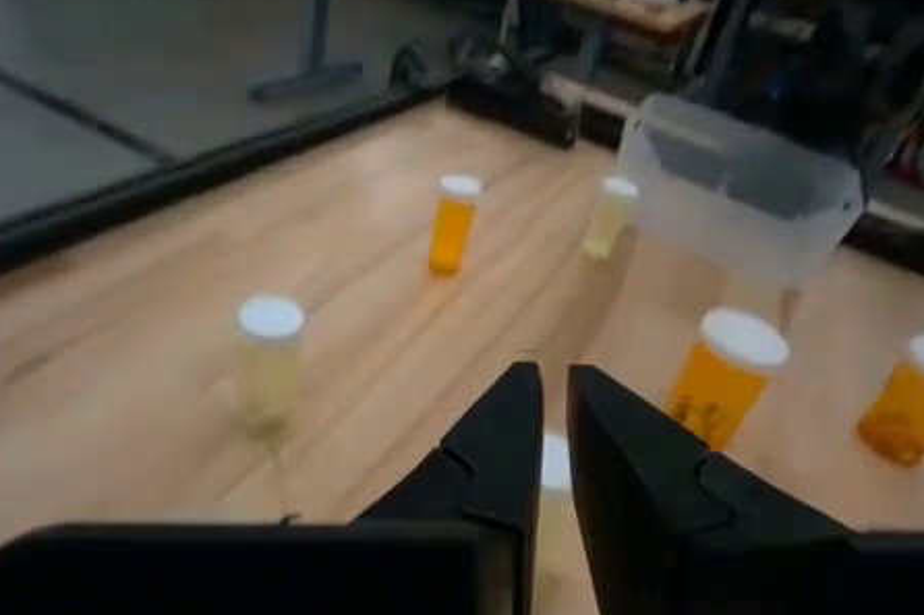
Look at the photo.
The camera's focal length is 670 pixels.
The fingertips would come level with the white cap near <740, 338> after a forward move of 21.7 cm.
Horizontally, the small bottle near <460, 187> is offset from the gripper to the left.
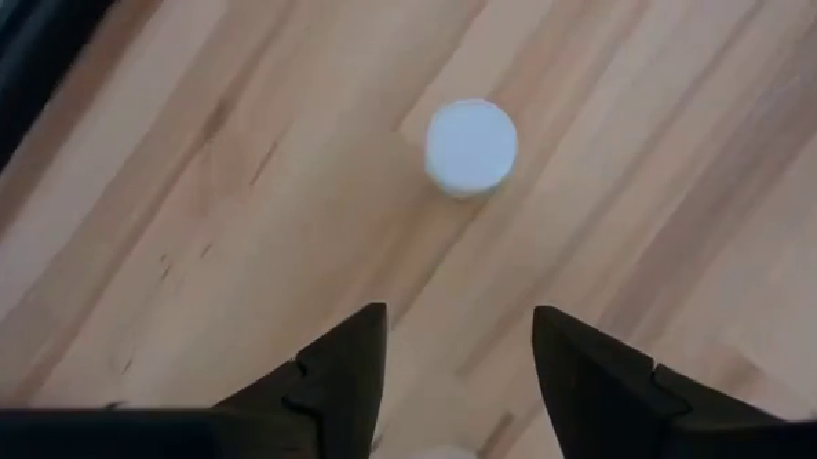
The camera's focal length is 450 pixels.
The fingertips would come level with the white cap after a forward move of 3.4 cm.
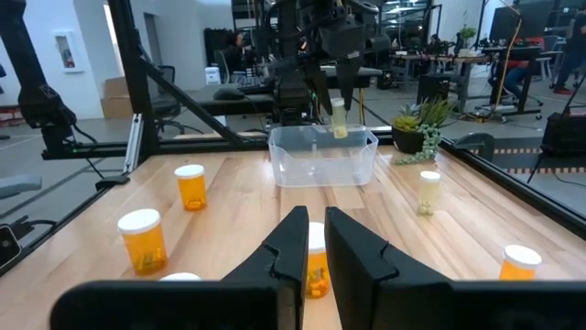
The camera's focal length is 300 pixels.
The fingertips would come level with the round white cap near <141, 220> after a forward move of 19.6 cm.
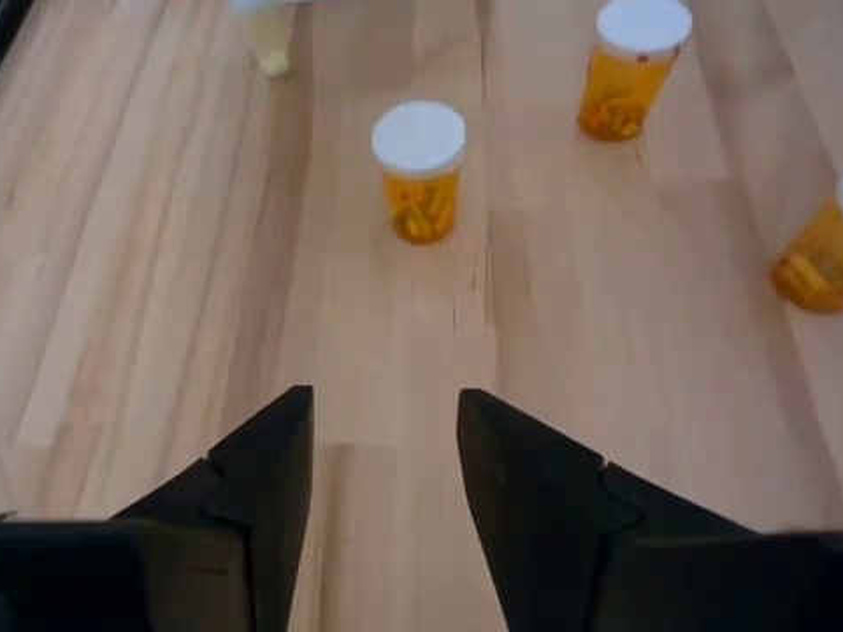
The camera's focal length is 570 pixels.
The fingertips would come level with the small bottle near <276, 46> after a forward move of 35.6 cm.
